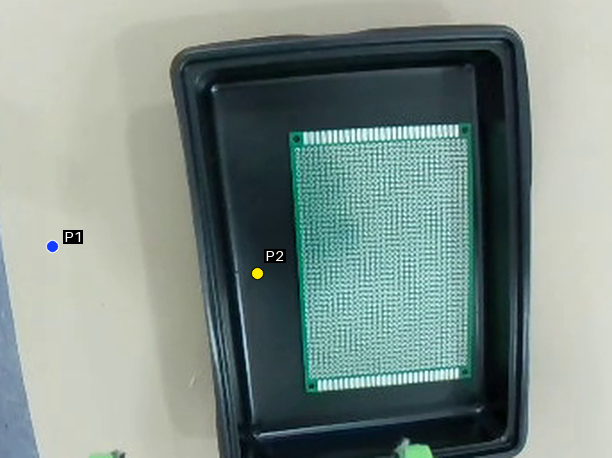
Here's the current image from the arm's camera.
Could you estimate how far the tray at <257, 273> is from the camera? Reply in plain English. The distance from the camera to the tray at <257, 273> is 28cm.
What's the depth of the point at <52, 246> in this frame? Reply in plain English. The point at <52, 246> sits 27cm from the camera.
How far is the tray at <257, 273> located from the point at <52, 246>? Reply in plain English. The real-world distance between the tray at <257, 273> and the point at <52, 246> is approximately 9cm.
